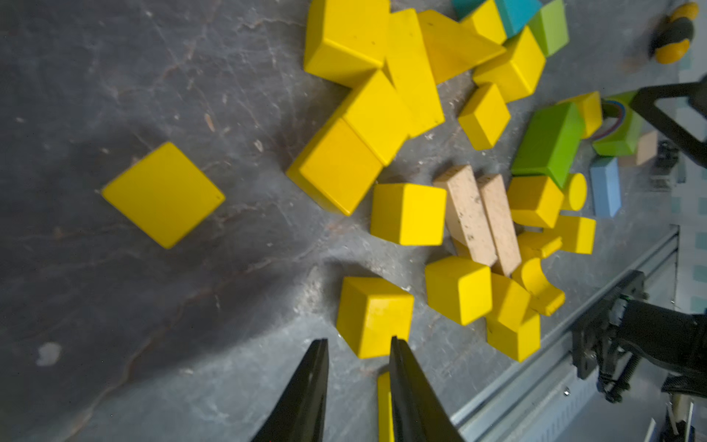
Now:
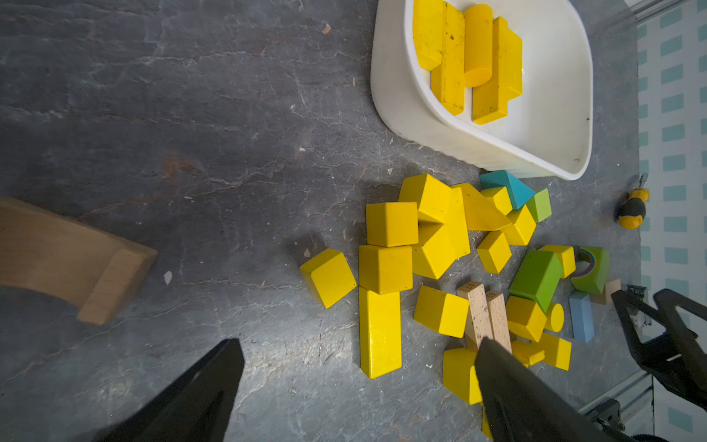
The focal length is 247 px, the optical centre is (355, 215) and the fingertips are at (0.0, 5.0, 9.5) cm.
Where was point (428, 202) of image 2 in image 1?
[341, 26]
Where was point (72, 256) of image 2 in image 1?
out of view
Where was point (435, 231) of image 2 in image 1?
[367, 84]
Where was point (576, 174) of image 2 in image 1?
out of view
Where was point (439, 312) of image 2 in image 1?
[399, 214]
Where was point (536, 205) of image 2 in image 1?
[544, 26]
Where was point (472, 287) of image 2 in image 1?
[453, 172]
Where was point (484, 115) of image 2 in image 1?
out of view
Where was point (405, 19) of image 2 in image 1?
out of view
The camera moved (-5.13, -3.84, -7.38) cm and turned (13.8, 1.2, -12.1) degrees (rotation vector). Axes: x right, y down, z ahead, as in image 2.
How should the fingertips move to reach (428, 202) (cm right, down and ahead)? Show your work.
In image 1: (341, 26)
Lens distortion: small
With the camera's turn undone = (341, 26) rotated by (-13.8, -1.2, 12.1) degrees = (367, 107)
Shift in y = 107 − 202 = -95 px
Pixels from centre = 107 − 215 = -108 px
Depth = (focal length × move down − pixels from centre × move ahead) / shift = (247 × (-3.84) − (-108) × (-7.38)) / (-95) = (-948.48 − 797.04) / (-95) = -1745.52 / (-95) = 18.4 cm
Right of the camera = (x − centre x) × depth / focal length = (428 − 355) × 18.4 / 247 = 5.4 cm
Down from the camera = (y − centre y) × depth / focal length = (202 − 215) × 18.4 / 247 = -1.0 cm
Offset = (right, down, depth) − fingertips = (5.4, -1.0, 18.4) − (0.0, 5.0, 9.5) = (5.4, -6.0, 8.9) cm
Between the fingers? no
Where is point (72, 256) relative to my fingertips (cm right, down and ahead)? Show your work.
In image 1: out of view, so can't triangulate
Depth by eye ≈ 11.0 cm
Right of the camera ≈ -12.7 cm
Down from the camera ≈ 1.7 cm
Offset = (right, down, depth) − fingertips = (-12.7, 1.7, 11.0) − (0.0, 5.0, 9.5) = (-12.7, -3.3, 1.5) cm
Between the fingers? no
